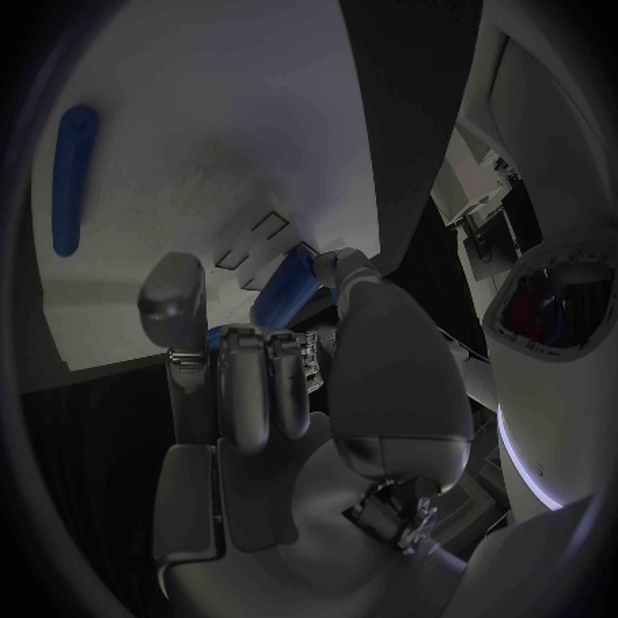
estimated depth of pixel column 429, row 174: 15.1 centimetres
3D distance between pixel column 429, row 174 and pixel column 368, row 224: 8.6 centimetres
estimated 3D distance, pixel column 342, row 190 to pixel column 423, row 247: 116.3 centimetres
straight-line distance pixel column 197, row 140 to pixel column 427, row 296: 127.7 centimetres
